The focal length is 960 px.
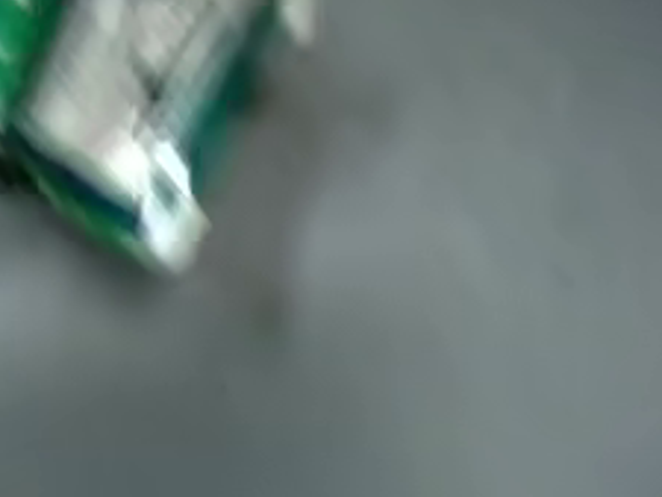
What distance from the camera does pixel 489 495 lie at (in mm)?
92

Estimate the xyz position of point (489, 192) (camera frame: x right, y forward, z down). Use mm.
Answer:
(15, 96, -5)

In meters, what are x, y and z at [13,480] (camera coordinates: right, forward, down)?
(-0.031, 0.089, 0.023)

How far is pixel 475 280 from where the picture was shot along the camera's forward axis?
9.4 cm

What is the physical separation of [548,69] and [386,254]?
0.02 meters

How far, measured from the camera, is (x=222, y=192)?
3.74 inches

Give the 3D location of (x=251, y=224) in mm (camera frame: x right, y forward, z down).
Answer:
(-8, 95, -2)

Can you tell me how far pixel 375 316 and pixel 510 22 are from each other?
0.105 ft

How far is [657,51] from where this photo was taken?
3.90 inches

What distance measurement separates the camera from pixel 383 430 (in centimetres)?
9.2

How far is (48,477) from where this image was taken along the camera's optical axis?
3.52 inches

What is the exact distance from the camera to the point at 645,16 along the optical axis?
0.10m

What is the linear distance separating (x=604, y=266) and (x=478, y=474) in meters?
0.02

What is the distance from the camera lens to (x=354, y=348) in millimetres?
93

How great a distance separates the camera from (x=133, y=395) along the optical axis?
0.299 ft
